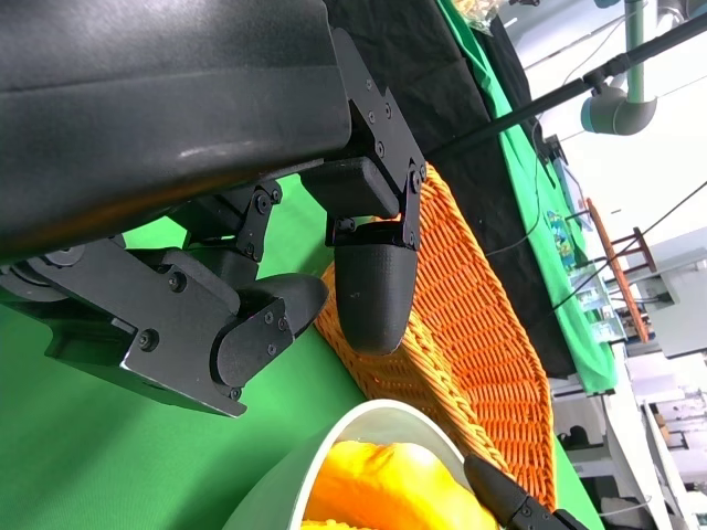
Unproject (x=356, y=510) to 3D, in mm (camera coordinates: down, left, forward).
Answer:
(110, 2, 193)

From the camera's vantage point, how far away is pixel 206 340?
0.295 feet

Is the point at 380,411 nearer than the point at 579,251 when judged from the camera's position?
Yes

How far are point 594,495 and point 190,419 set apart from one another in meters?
1.763

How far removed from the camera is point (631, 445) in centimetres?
116.5

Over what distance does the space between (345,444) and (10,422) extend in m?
0.130

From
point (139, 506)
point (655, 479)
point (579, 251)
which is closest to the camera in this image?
point (139, 506)

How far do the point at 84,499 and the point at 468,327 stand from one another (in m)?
0.352

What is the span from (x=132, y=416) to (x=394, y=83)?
0.709 metres

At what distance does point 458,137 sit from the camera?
2.494 ft

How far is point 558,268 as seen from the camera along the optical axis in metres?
0.867

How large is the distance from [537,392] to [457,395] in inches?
8.55

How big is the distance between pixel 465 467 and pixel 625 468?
1.151 meters

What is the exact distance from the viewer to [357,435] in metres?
0.216

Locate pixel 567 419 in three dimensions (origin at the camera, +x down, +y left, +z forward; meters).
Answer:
(0.619, -0.830, 1.725)

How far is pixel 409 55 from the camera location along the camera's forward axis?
2.394 feet

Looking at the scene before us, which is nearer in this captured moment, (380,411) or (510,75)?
(380,411)

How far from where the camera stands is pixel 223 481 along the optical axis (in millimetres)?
214

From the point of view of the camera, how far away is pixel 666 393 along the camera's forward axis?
5009mm

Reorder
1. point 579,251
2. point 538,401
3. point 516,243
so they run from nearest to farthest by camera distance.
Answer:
1. point 538,401
2. point 516,243
3. point 579,251

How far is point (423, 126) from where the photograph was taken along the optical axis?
78.4cm

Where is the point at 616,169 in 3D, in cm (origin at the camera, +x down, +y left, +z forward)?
(-40.4, -107.5, 179.8)

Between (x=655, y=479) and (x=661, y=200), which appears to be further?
(x=661, y=200)
